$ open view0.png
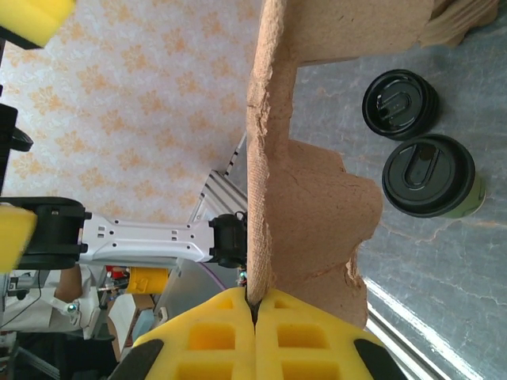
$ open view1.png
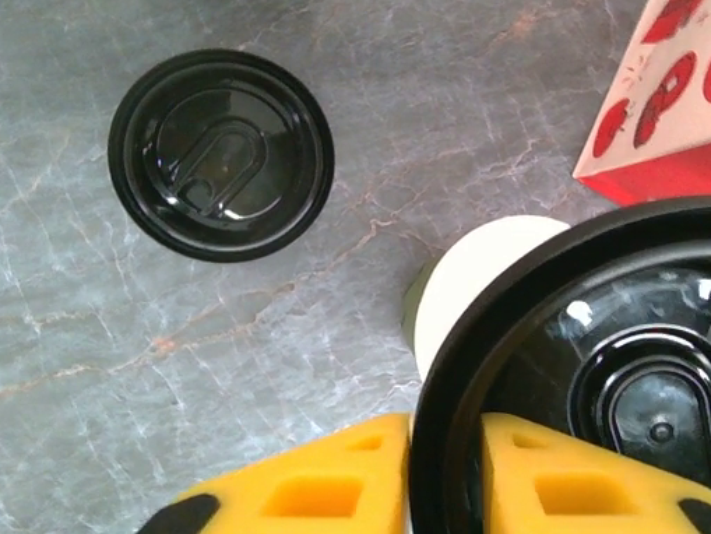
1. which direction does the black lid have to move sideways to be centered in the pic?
right
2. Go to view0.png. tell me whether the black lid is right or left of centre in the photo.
right
